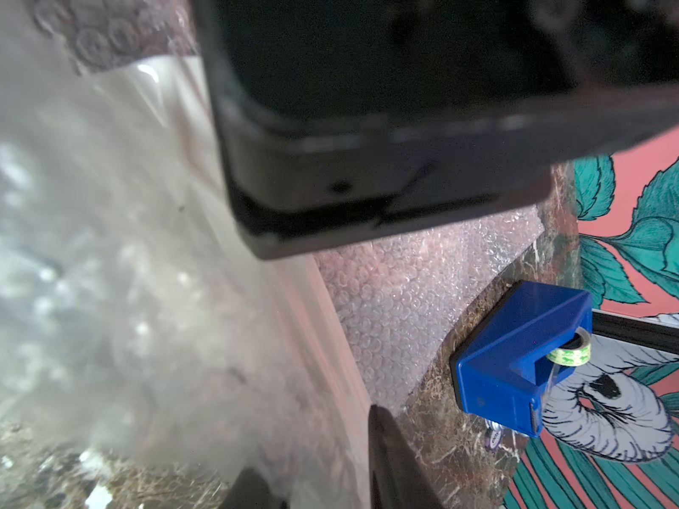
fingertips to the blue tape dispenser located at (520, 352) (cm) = 22.5
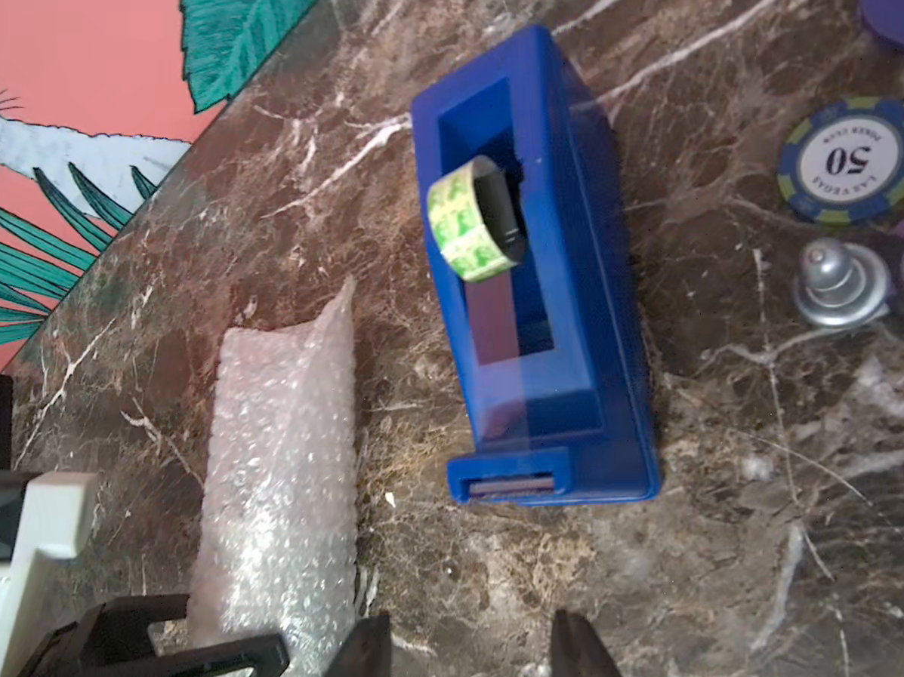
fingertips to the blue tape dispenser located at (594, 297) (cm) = 11.0
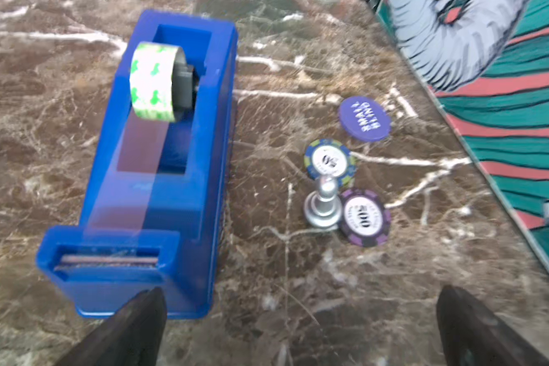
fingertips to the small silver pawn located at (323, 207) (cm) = 8.4
